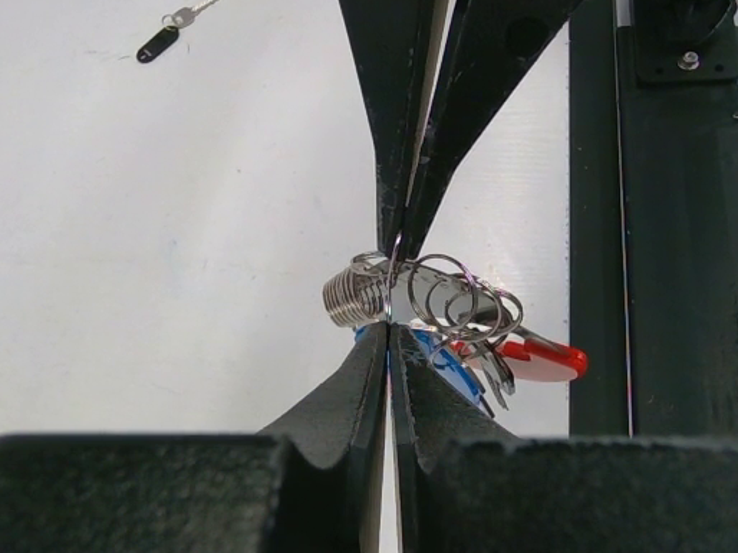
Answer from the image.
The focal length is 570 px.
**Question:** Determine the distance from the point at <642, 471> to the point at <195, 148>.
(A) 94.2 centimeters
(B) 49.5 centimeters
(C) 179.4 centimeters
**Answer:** B

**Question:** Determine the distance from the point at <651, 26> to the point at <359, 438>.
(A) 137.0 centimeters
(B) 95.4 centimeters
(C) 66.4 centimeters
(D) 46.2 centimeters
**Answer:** D

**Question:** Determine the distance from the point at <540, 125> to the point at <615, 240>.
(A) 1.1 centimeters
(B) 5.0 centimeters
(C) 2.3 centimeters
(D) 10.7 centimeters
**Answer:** D

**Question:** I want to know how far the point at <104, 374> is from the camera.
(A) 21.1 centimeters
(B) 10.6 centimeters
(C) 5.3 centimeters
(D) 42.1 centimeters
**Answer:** D

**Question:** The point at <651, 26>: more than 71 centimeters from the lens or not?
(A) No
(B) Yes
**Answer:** A

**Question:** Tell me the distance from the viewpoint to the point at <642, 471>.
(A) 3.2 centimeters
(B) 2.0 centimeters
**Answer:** A

